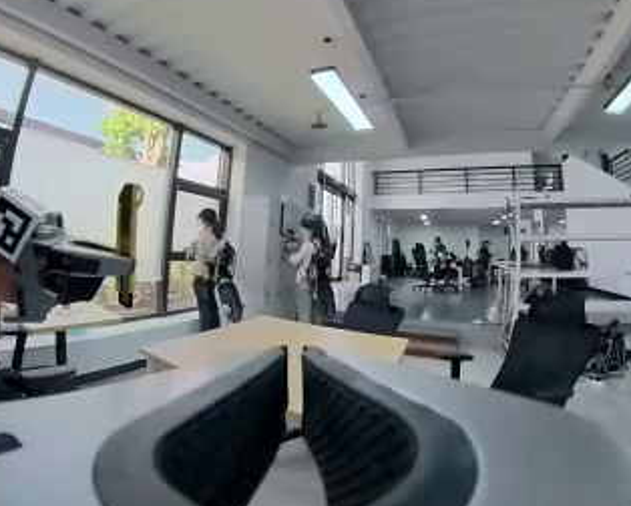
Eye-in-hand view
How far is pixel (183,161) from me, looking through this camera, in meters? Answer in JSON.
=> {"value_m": 3.34}
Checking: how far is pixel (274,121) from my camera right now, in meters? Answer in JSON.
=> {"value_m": 3.82}
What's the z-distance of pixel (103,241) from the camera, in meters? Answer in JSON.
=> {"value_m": 2.53}
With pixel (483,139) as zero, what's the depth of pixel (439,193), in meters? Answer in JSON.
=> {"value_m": 1.49}
